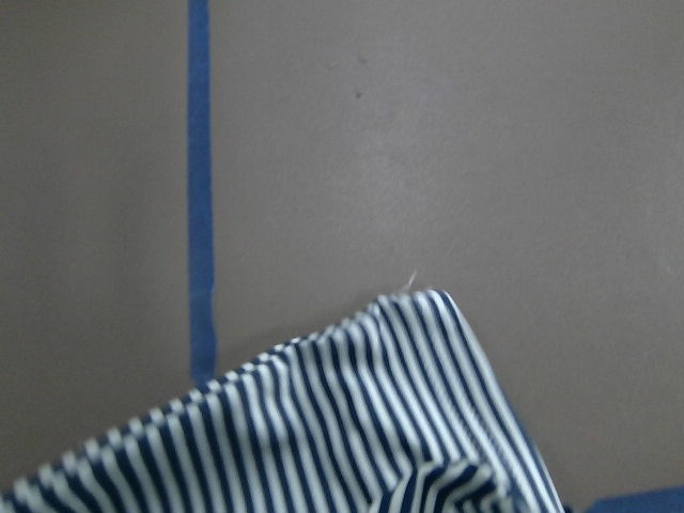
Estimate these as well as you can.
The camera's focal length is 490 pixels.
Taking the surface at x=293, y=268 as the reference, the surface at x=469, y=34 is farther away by 61 millimeters.
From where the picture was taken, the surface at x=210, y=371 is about 182 millimeters away.
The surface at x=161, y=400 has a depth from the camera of 176 millimeters.
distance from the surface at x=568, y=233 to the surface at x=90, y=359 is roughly 204 millimeters
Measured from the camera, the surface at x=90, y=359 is 178 millimeters away.
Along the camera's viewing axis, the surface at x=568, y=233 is 224 millimeters out.
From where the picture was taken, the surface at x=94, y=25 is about 233 millimeters away.
